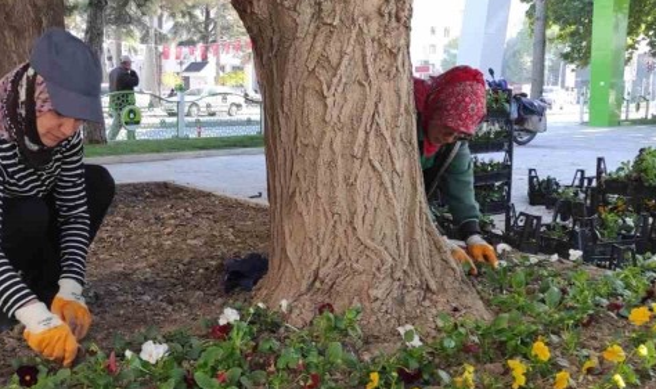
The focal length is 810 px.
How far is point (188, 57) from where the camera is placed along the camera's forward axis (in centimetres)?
5302

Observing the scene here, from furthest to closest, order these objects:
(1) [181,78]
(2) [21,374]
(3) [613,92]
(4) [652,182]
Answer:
1. (1) [181,78]
2. (3) [613,92]
3. (4) [652,182]
4. (2) [21,374]

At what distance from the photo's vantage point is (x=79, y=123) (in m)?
2.49

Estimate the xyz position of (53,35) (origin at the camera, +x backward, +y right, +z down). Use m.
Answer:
(-2.40, -0.83, -0.48)

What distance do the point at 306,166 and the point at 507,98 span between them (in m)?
4.61

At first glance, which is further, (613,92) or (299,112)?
(613,92)

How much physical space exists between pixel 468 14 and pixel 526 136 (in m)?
6.85

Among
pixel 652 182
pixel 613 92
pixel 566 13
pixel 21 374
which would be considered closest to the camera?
pixel 21 374

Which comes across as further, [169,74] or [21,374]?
[169,74]

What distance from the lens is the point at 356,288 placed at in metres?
2.80

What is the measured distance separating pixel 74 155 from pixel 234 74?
50.7 m

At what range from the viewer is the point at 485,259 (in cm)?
368

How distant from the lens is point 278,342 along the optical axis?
256cm

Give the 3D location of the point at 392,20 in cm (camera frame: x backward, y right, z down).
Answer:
(-284, 22, -60)

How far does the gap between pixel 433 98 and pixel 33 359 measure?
2.02 metres

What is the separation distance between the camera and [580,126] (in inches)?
927

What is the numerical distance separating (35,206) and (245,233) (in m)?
1.89

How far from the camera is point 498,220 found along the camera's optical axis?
6821mm

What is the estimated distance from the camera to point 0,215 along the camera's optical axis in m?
2.65

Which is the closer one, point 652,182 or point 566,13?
point 652,182

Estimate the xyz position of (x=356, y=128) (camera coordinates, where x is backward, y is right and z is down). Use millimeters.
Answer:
(-2821, 97, -230)

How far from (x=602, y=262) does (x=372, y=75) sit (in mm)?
2300

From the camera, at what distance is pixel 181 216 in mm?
5460
